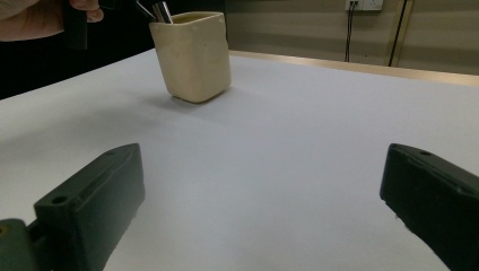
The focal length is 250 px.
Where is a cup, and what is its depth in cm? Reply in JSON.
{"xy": [190, 40], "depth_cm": 29.7}
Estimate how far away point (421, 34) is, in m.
1.162
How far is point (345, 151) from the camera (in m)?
0.232
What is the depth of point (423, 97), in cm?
29.8
